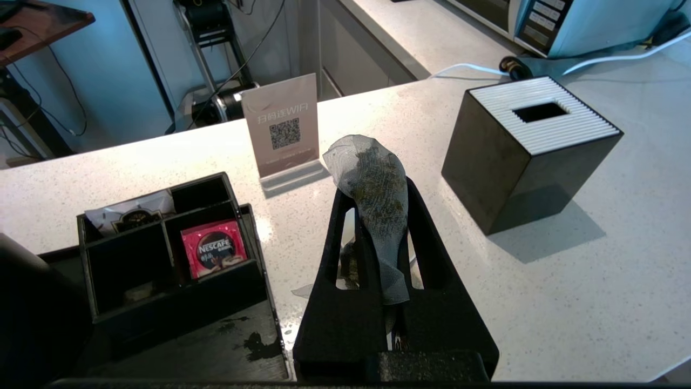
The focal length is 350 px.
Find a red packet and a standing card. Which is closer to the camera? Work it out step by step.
Red packet: pixel (213, 254), depth ~ 41.4 cm
Standing card: pixel (283, 129), depth ~ 50.1 cm
Compare the depths: 41.4 < 50.1
Answer: red packet
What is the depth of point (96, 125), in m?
1.74
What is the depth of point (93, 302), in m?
0.34
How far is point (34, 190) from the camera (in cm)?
52.5
